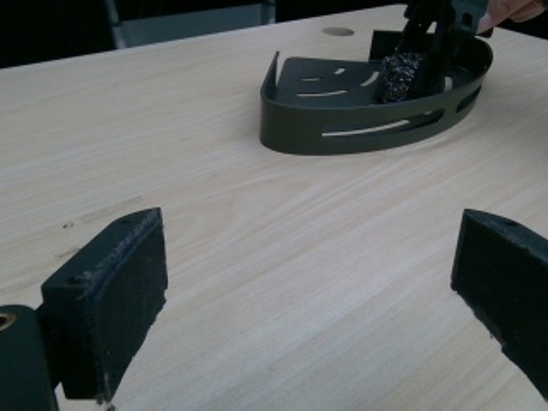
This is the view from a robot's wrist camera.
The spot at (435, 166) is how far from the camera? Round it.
around 29 centimeters
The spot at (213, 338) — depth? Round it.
around 18 centimeters
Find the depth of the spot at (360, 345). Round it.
around 18 centimeters
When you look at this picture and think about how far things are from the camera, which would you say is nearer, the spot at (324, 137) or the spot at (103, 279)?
the spot at (103, 279)
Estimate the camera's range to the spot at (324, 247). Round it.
around 22 centimeters
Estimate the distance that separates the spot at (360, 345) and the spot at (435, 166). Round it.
around 17 centimeters
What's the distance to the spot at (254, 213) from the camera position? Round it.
around 25 centimeters
